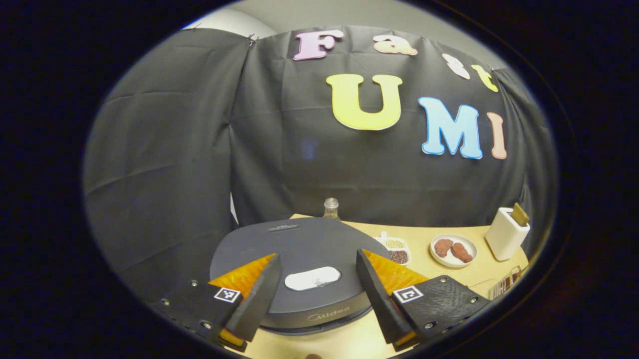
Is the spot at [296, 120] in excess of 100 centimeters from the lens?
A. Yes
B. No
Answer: B
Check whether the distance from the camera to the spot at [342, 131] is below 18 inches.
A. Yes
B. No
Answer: B
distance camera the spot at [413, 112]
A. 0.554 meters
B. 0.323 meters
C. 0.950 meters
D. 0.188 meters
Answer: A
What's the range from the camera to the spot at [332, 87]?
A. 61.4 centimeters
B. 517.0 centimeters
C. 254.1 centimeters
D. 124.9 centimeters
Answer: A
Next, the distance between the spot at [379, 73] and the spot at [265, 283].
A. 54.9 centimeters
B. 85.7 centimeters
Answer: B
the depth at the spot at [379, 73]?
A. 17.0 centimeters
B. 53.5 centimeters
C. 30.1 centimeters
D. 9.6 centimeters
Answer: B
